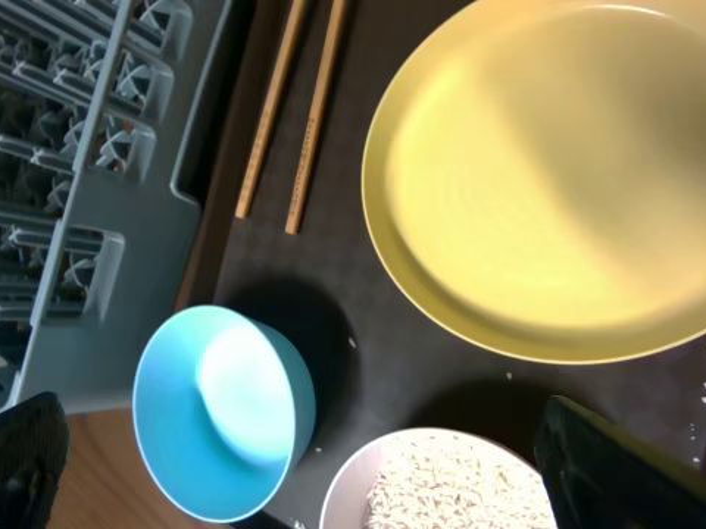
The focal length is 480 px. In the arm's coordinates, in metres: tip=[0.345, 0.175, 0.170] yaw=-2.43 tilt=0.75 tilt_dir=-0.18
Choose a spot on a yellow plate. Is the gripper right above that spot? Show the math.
Yellow plate: at (567, 166)
Spot straight below the gripper: (468, 369)
Error right in the picture ≈ 0.050 m
Error up in the picture ≈ 0.098 m
Picture right, in the arm's axes = (cos(yaw), sin(yaw)) = (cos(-2.43), sin(-2.43)) = (-0.757, -0.653)
Picture up, in the arm's axes = (-sin(yaw), cos(yaw)) = (0.653, -0.757)
Move = error right × picture right + error up × picture up = 0.050 × (-0.757, -0.653) + 0.098 × (0.653, -0.757) = (0.026, -0.107) m
New position = tip + move = (0.345, 0.175) + (0.026, -0.107) = (0.371, 0.068) m
Length of the move = √(0.026² + (-0.107)²) = 0.110 m
Lined up (within 0.02 m)? 0.110 ≥ 0.02, so no
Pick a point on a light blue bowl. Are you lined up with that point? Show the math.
Light blue bowl: at (222, 387)
Spot straight below the gripper: (468, 369)
Error right in the picture ≈ -0.158 m
Error up in the picture ≈ -0.019 m
Picture right, in the arm's axes = (cos(yaw), sin(yaw)) = (cos(-2.43), sin(-2.43)) = (-0.757, -0.653)
Picture up, in the arm's axes = (-sin(yaw), cos(yaw)) = (0.653, -0.757)
Move = error right × picture right + error up × picture up = -0.158 × (-0.757, -0.653) + (-0.019) × (0.653, -0.757) = (0.107, 0.118) m
New position = tip + move = (0.345, 0.175) + (0.107, 0.118) = (0.452, 0.293) m
Length of the move = √(0.107² + 0.118²) = 0.159 m
Lined up (within 0.02 m)? 0.159 ≥ 0.02, so no
